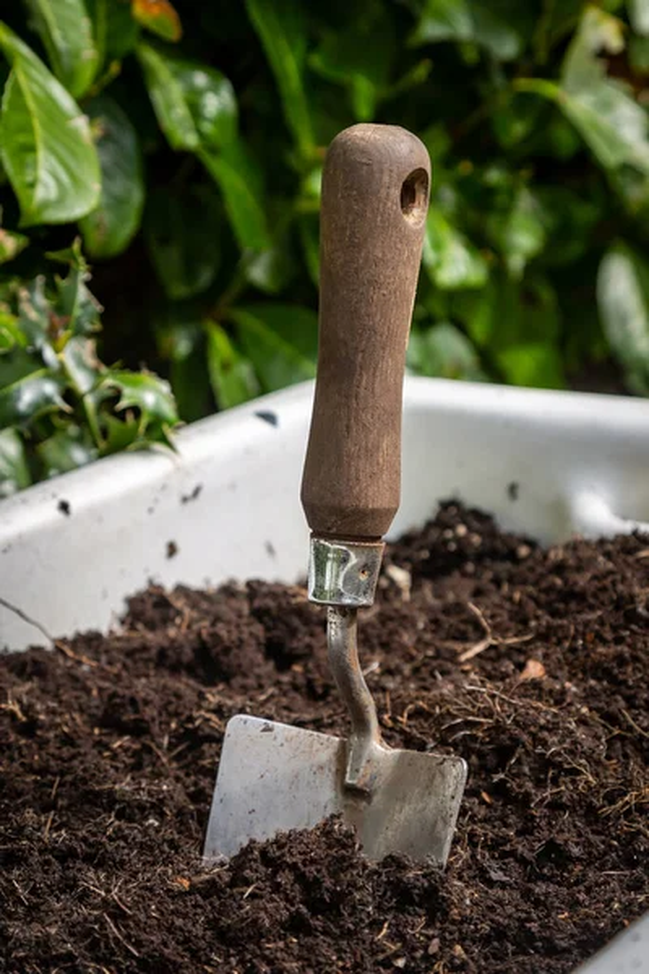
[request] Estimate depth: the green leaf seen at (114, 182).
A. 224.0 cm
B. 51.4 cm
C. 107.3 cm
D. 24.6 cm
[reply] C
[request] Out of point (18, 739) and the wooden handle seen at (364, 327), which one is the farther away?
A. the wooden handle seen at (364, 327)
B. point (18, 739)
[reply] B
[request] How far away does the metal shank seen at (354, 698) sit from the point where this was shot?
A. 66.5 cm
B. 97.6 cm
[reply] A
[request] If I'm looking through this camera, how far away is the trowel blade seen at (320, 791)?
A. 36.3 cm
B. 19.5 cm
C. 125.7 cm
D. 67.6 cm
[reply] D
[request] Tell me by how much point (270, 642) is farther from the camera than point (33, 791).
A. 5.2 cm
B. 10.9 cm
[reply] B
